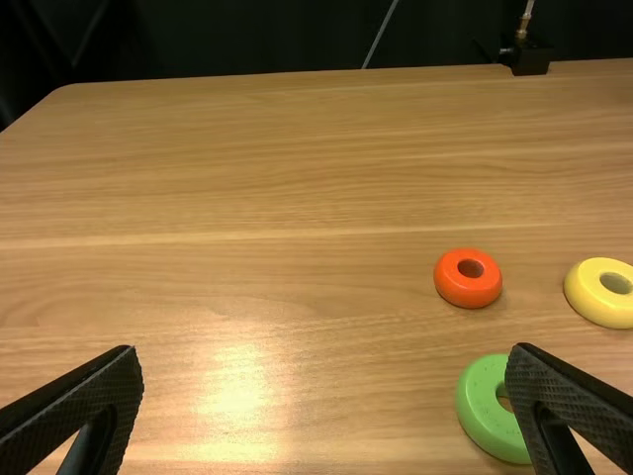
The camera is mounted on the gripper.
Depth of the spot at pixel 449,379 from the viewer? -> 21.7 centimetres.
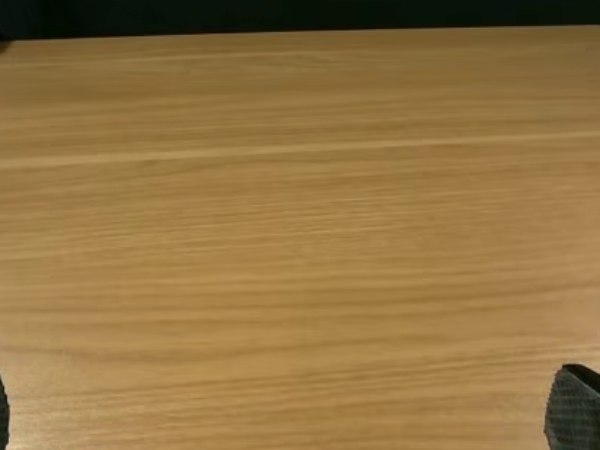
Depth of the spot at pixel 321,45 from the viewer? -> 56.7 centimetres.
